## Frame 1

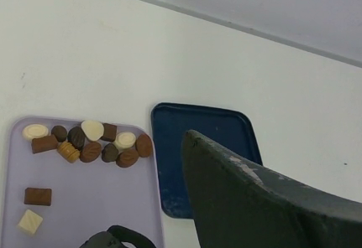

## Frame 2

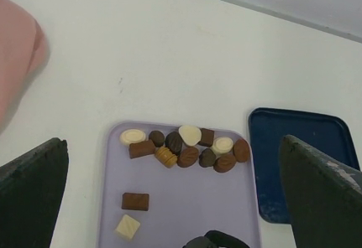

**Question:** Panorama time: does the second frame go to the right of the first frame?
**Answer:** no

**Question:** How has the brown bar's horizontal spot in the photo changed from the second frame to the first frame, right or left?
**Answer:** left

